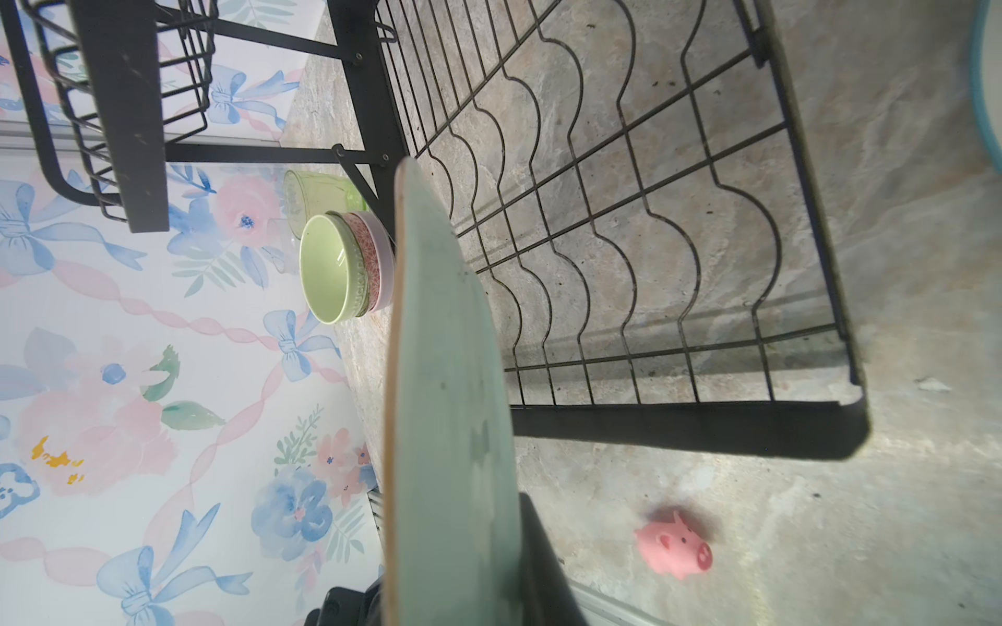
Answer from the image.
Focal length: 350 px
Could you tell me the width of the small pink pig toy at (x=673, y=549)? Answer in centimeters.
Looks like 4.2 cm.
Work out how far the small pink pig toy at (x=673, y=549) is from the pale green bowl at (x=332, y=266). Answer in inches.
My estimate is 16.5 in.
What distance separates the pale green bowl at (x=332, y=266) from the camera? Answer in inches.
About 17.0 in.
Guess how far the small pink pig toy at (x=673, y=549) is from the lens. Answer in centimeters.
Somewhere near 23.8 cm.
